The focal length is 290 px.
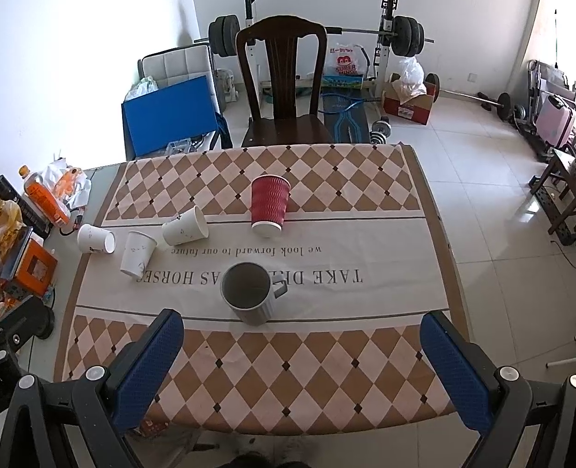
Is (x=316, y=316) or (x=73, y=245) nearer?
(x=316, y=316)

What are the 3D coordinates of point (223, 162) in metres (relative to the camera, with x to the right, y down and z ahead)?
(-0.183, -0.200, 0.772)

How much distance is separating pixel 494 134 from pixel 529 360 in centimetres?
195.8

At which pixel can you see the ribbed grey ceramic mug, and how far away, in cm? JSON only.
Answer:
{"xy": [251, 292], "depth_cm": 51.2}

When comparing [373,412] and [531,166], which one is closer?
[373,412]

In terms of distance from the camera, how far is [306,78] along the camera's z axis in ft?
6.99

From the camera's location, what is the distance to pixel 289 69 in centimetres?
123.0

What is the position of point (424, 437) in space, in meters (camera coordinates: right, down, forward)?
(0.551, 0.845, 0.859)

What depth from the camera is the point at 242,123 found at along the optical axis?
2123 mm

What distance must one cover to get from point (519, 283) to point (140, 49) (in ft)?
8.20

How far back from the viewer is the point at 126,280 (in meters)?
0.58

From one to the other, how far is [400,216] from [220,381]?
0.52 m

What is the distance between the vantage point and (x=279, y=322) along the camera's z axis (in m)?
0.52

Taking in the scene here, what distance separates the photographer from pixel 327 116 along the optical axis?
182.4cm

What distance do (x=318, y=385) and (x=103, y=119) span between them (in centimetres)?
129.4

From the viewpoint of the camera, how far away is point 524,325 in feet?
3.54

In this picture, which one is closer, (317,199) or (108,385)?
(108,385)

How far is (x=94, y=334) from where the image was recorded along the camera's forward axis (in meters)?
0.51
